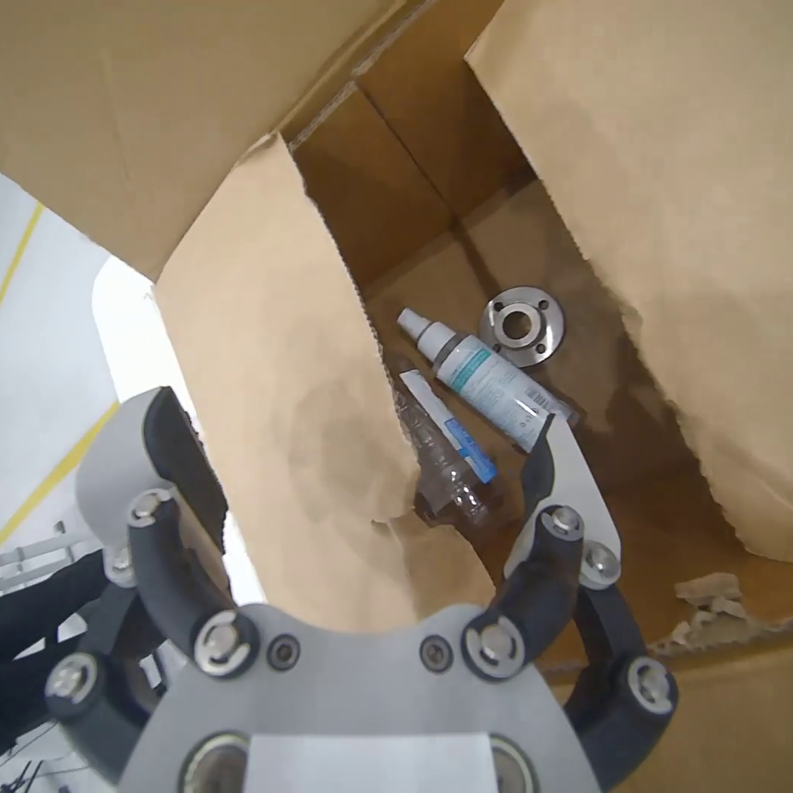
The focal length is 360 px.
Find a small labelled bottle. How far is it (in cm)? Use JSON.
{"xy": [461, 491], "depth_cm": 23.5}
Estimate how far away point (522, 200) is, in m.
0.249
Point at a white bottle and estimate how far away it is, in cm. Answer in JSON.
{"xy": [517, 405], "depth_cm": 22.8}
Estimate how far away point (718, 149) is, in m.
0.094
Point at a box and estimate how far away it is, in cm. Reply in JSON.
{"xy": [685, 215], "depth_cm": 10.4}
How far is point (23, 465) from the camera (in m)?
2.337
